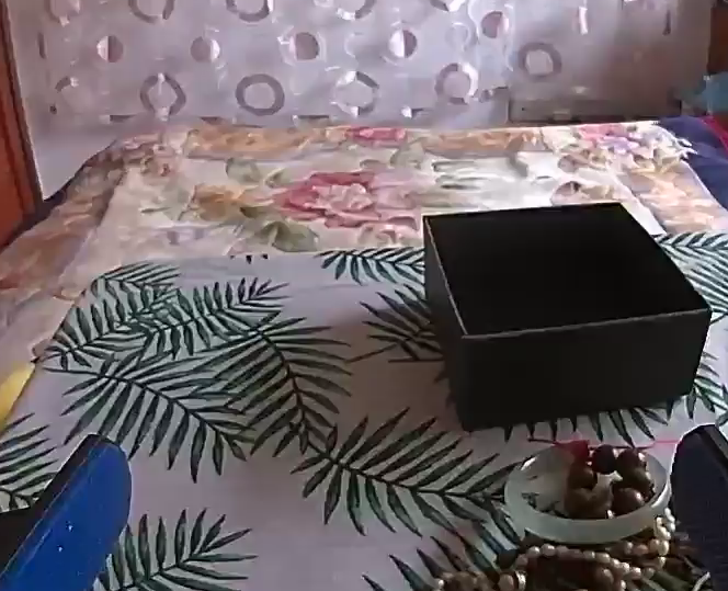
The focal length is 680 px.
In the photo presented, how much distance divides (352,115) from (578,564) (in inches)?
81.90

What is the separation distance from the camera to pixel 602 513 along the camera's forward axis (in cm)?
24.5

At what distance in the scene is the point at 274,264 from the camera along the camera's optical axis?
47.4 centimetres

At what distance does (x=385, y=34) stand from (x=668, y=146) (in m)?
1.037

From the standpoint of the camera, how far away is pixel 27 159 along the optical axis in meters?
1.293

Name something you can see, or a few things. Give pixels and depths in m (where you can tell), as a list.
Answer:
- pale green bangle (579, 504)
- floral quilt (360, 186): 1.310 m
- open black box (562, 318)

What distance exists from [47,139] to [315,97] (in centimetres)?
97.2

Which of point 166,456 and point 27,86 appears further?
point 27,86

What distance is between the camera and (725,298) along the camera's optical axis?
40.1cm

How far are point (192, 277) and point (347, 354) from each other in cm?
14.8

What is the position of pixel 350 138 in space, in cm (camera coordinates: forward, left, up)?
(148.5, 3.2, 35.0)

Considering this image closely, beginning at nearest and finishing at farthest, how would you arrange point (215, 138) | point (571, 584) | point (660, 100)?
point (571, 584), point (215, 138), point (660, 100)

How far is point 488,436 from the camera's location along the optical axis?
0.320 m

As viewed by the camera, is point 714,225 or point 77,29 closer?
point 714,225

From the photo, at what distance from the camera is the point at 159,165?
4.394 ft

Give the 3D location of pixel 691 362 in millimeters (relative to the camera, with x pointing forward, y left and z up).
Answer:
(312, -164, -36)

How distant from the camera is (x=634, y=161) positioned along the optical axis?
1350 mm

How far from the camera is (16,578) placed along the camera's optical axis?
7.4 centimetres
